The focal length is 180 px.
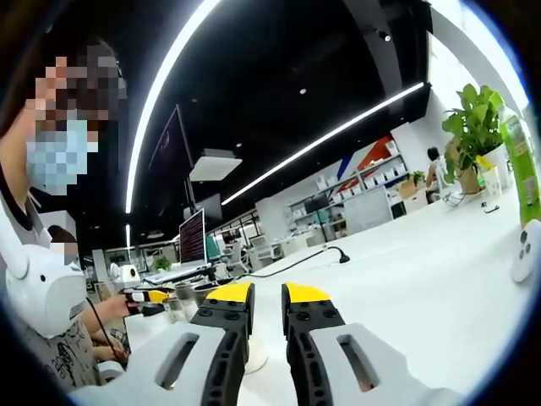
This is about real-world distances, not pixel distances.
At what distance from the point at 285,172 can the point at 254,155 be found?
57.33 inches

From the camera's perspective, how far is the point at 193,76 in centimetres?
173.9

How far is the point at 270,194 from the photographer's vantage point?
5.736 metres

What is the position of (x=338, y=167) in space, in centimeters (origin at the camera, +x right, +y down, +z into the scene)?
(216.7, -106.9, 517.3)

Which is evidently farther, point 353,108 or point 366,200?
point 353,108

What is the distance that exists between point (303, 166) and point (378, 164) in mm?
2278

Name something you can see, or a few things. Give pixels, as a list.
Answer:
- green bottle (517, 165)

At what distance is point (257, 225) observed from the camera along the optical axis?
5569mm

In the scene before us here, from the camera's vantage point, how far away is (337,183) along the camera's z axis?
5.102 meters

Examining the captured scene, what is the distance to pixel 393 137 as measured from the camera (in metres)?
3.937

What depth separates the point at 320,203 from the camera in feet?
13.144

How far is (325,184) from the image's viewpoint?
5.376m

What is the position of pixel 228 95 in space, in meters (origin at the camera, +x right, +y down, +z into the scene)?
(-0.600, -1.606, 2.279)

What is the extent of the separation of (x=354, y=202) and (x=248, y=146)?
2847 mm

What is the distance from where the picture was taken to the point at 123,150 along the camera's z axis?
227.8 centimetres

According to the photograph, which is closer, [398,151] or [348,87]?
[348,87]

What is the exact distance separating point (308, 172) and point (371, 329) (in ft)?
18.739

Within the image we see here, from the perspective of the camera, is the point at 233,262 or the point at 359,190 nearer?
the point at 233,262
